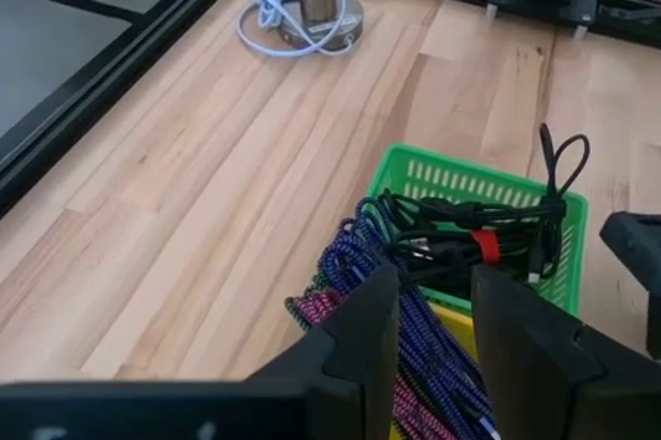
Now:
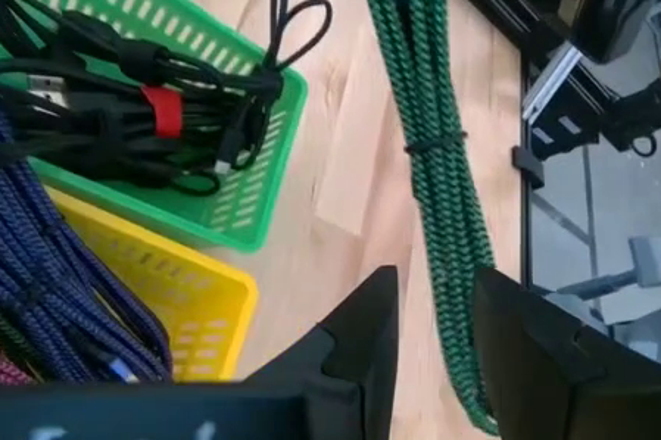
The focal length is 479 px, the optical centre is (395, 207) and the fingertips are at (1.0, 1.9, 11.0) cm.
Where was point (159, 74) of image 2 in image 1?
[479, 221]
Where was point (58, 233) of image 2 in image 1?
[437, 329]
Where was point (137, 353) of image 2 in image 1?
[493, 414]
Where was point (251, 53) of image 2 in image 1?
[536, 190]
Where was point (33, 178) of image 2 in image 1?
[421, 297]
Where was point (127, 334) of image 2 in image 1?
[486, 399]
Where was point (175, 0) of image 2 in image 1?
[480, 171]
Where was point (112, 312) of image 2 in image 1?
[475, 387]
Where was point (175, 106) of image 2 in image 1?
[493, 240]
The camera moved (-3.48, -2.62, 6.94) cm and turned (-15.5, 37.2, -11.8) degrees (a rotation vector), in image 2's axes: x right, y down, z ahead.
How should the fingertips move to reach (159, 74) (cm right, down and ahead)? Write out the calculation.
In image 1: (479, 221)
Lens distortion: small, but the shift is too small to rely on once the turn is undone
Depth by eye: about 22.7 cm
Right of the camera: about -11.3 cm
Down from the camera: about -6.4 cm
Offset = (right, down, depth) - fingertips = (-11.3, -6.4, 22.7) - (1.0, 1.9, 11.0) = (-12.3, -8.3, 11.7) cm
Between the fingers? no
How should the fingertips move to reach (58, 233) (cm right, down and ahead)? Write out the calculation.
In image 1: (437, 329)
Lens distortion: small
Without the rotation = (437, 329) rotated by (15.5, -37.2, 11.8) degrees = (81, 173)
Parallax in y = 173 - 233 = -60 px
Pixels from centre = 173 - 207 = -34 px
Depth = (focal length * move down - pixels from centre * move ahead) / parallax = (479 * (-2.62) - (-34) * 6.94) / (-60) = (-1254.98 - (-235.96)) / (-60) = -1019.02 / (-60) = 17.0 cm
Right of the camera: about -12.1 cm
Down from the camera: about 0.9 cm
Offset = (right, down, depth) - fingertips = (-12.1, 0.9, 17.0) - (1.0, 1.9, 11.0) = (-13.1, -1.0, 6.0) cm
Between the fingers? no
